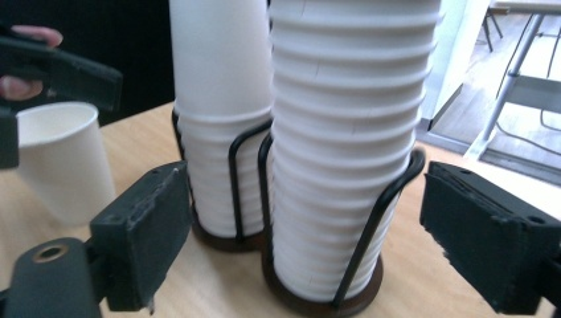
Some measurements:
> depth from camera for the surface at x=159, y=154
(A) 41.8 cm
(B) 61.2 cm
A
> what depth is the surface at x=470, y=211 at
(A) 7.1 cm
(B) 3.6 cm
A
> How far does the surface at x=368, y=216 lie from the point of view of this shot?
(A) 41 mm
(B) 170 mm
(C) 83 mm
B
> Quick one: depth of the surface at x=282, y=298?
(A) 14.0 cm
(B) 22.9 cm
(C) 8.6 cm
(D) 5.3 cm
B
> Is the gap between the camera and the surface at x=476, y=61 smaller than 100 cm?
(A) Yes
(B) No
B
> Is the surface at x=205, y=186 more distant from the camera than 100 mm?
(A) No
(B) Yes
B
